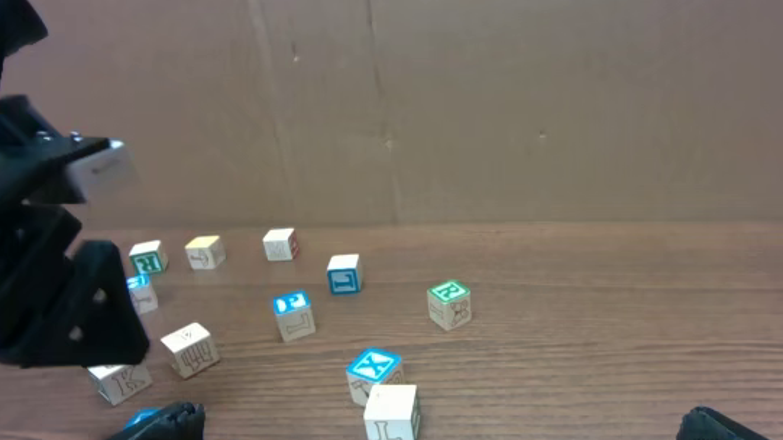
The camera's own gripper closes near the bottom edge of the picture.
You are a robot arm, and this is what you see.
How far is the pale wooden cube @ x=392, y=405 laterally from where the fingertips are (cm)? Roughly is fine.
4 centimeters to the left, more or less.
How far should the end effector advance along its axis to be level with the pale wooden cube @ x=392, y=405 (cm)? Roughly is fine.
Estimated 16 centimeters.
